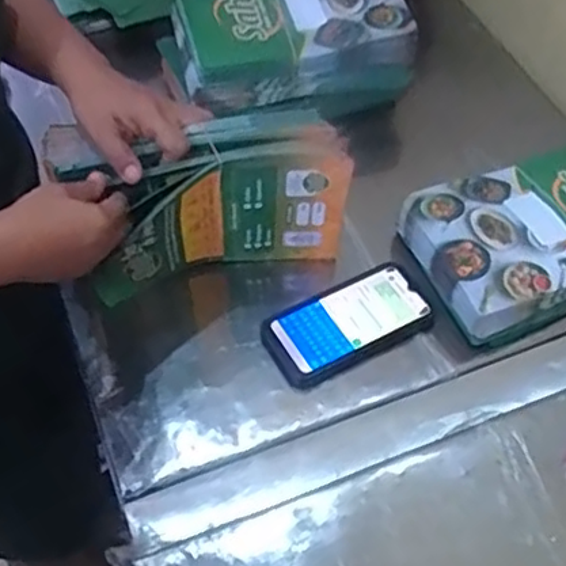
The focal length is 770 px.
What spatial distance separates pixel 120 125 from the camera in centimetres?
65.0

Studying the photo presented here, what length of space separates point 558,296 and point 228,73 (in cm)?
41.3

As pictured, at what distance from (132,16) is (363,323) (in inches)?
19.81

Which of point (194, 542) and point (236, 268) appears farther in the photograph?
point (236, 268)

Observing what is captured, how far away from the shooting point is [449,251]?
73.2cm

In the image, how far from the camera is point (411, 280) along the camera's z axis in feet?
2.520

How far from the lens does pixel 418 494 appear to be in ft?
1.820

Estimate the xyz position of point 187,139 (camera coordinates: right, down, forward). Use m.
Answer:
(-0.080, -0.121, 0.659)

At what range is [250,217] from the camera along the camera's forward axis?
0.725m

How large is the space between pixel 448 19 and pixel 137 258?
2.133 feet

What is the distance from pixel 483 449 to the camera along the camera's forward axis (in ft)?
1.883

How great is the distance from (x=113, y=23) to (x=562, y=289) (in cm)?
61.4

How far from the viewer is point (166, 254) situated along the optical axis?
73.3cm

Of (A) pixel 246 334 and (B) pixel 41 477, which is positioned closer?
(A) pixel 246 334

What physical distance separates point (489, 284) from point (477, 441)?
176mm

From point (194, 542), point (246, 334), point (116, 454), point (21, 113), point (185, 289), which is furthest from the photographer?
point (21, 113)

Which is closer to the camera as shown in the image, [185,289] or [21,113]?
[185,289]

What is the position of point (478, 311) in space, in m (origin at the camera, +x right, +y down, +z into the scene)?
(0.174, 0.026, 0.690)

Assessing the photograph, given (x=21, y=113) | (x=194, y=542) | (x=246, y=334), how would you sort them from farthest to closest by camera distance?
(x=21, y=113) > (x=246, y=334) > (x=194, y=542)

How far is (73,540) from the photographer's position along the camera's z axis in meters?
0.955

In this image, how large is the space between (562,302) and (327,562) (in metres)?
0.353

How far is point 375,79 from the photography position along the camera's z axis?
900 mm

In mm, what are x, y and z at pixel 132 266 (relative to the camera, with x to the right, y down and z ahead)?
(-141, -15, 723)
